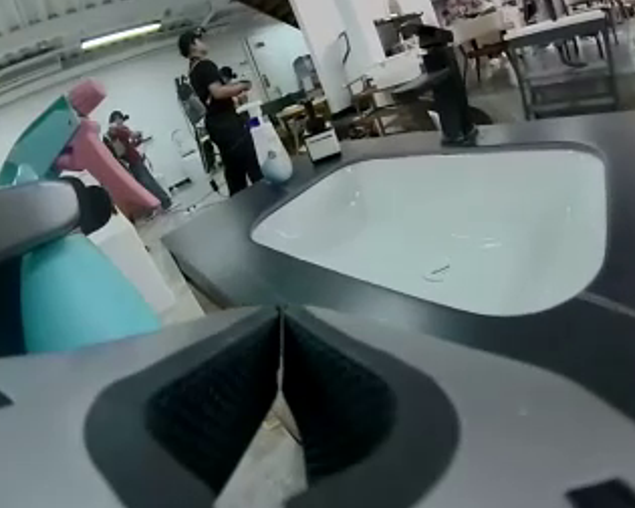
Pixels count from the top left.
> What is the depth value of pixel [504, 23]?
About 191.2cm
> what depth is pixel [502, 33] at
About 205.4cm
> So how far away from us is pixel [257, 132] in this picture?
About 57.2cm
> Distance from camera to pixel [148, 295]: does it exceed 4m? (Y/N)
N
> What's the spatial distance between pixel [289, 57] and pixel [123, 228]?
About 479.8cm
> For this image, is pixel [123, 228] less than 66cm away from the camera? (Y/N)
N
